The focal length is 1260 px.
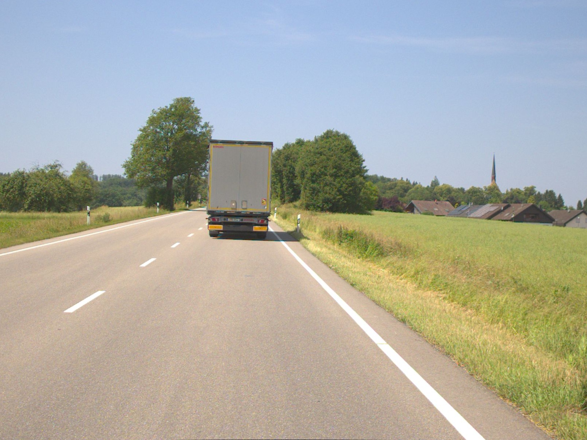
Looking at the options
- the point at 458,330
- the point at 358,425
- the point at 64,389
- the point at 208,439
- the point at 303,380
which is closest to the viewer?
the point at 208,439

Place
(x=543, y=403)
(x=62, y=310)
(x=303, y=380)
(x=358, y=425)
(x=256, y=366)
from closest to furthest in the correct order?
1. (x=358, y=425)
2. (x=543, y=403)
3. (x=303, y=380)
4. (x=256, y=366)
5. (x=62, y=310)

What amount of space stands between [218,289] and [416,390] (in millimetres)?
11607

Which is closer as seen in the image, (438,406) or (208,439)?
(208,439)

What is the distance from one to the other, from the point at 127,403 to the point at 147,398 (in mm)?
302

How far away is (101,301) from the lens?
18.7 meters

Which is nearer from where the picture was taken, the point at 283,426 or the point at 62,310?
the point at 283,426

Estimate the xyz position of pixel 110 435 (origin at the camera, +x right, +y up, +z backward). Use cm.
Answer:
(-118, -139, -811)

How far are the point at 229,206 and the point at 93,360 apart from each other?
3768 cm

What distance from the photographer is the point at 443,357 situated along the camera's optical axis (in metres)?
12.5

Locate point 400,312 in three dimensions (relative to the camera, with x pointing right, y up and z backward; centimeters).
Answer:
(153, -131, -1801)

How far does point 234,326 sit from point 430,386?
516 cm

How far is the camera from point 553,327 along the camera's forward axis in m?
17.4

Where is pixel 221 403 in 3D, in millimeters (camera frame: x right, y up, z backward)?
(-543, -1380, -9518)

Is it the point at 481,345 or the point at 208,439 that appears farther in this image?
the point at 481,345

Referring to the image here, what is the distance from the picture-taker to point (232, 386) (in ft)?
34.0

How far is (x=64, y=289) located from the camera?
2084 cm

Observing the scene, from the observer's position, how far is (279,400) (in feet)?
31.8

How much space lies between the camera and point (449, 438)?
8.30 meters

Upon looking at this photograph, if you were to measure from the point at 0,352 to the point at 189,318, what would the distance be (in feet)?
13.8

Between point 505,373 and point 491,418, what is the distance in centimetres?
228

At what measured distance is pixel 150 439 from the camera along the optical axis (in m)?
8.05

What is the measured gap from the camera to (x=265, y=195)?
49722 millimetres
